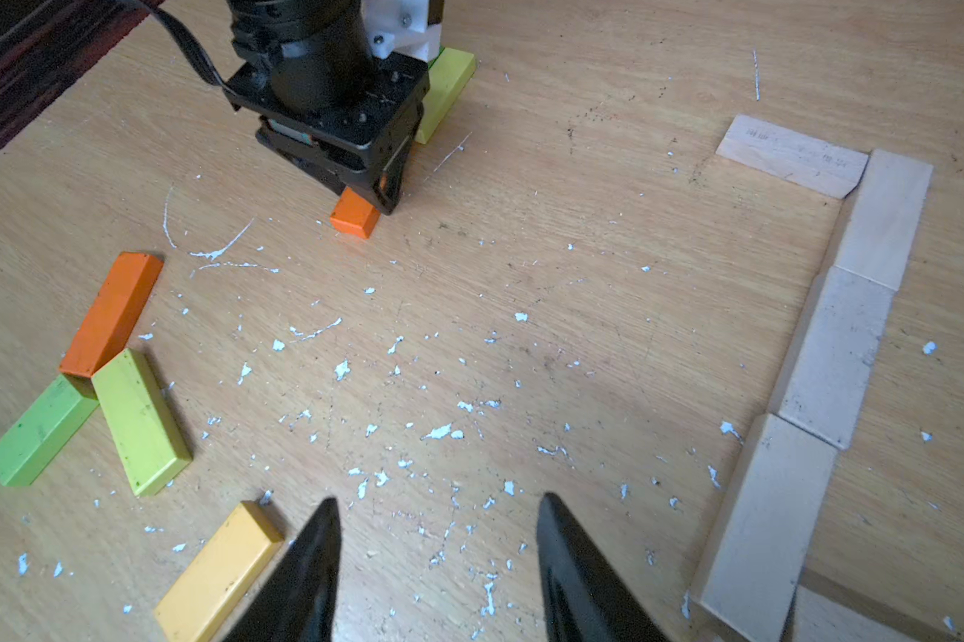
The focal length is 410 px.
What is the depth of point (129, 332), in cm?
29.4
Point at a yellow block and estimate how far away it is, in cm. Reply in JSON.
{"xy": [214, 582], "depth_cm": 20.6}
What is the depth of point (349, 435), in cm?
24.0
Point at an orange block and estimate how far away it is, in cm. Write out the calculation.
Location: (109, 322)
Endpoints: (92, 305), (133, 327)
Apparent size = √((133 - 92)² + (327 - 305)²) = 47 px
Real size ≈ 3.4 cm
Distance = focal length × real size / apparent size = 410 × 3.4 / 47 = 29.7 cm
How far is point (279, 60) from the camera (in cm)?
18.4
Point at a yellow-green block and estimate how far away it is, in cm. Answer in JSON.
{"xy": [149, 441], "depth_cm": 24.3}
